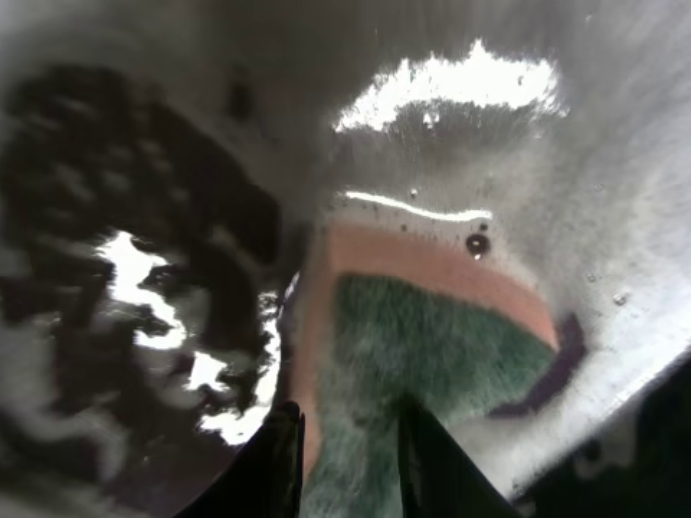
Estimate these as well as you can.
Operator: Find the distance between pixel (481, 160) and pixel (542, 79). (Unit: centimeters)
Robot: 2.0 cm.
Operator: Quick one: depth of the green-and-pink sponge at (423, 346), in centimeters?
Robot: 10.8 cm.
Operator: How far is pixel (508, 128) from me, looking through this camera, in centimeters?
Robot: 10.0 cm.
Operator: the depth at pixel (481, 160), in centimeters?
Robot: 10.2 cm.
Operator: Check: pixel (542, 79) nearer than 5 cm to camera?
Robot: No.
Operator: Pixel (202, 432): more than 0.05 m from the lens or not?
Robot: Yes.
